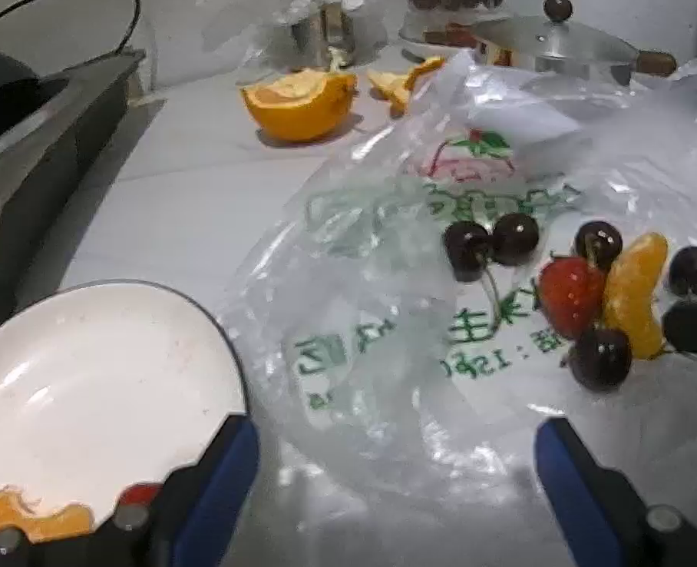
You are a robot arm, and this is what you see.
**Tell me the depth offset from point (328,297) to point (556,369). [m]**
-0.041

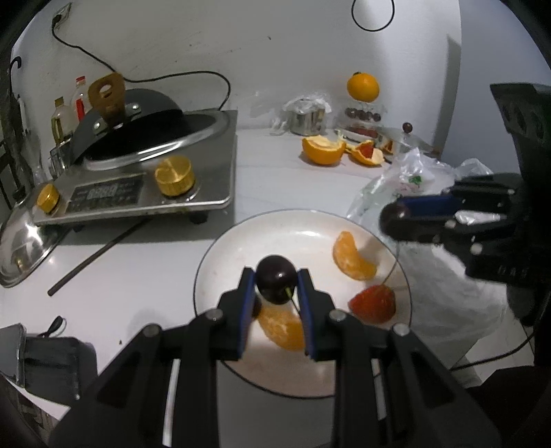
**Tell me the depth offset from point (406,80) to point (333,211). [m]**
-0.282

